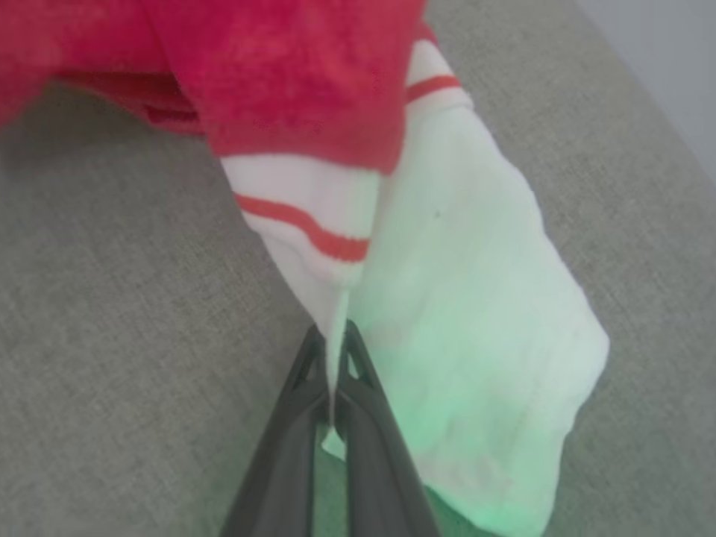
**Question:** how far away is the spot at (x=187, y=400) from the camera in this shot
[cm] Leave out the unit.
**Answer:** 9.4

**Question:** how far away is the spot at (x=661, y=494) from the camera in this shot
[cm] Leave out the unit.
**Answer:** 12.6

**Question:** how far away is the spot at (x=14, y=154) from the camera in this shot
[cm] Leave out the unit.
**Answer:** 9.5

**Question:** how far away is the spot at (x=251, y=378) from the camera in this shot
[cm] Leave out the unit.
**Answer:** 9.9

**Question:** how far away is the spot at (x=73, y=115) from the camera in this shot
[cm] Leave out the unit.
**Answer:** 10.0

